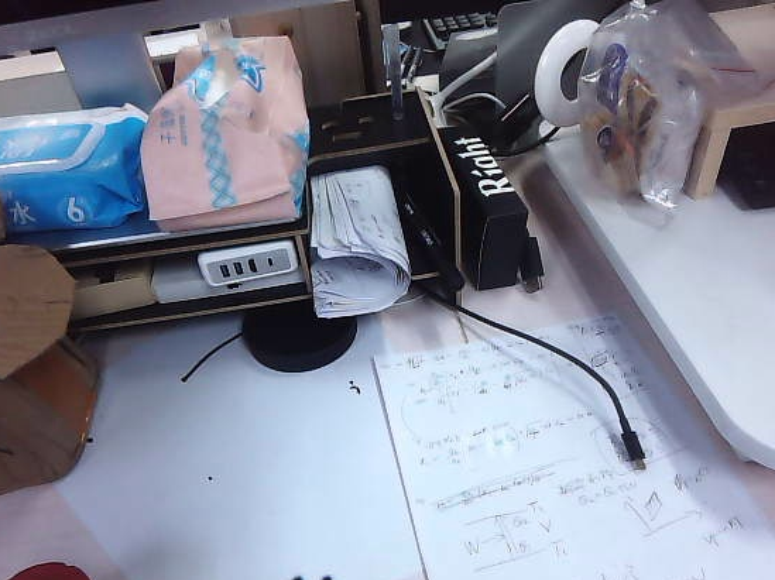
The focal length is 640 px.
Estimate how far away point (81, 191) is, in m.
0.48
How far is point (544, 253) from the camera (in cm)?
61.6
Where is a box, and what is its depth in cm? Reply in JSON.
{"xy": [6, 388], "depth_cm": 40.8}
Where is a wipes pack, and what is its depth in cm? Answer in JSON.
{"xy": [62, 170], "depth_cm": 48.2}
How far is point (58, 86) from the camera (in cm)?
61.2
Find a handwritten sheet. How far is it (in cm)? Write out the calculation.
Pixel: (573, 563)
Opposite edges: (421, 547), (745, 490)
Size in pixels = √((745 − 421)² + (547 − 490)²) = 329 px
Real size ≈ 21.3 cm
Distance = focal length × real size / size in pixels = 640 × 21.3 / 329 = 41.4 cm
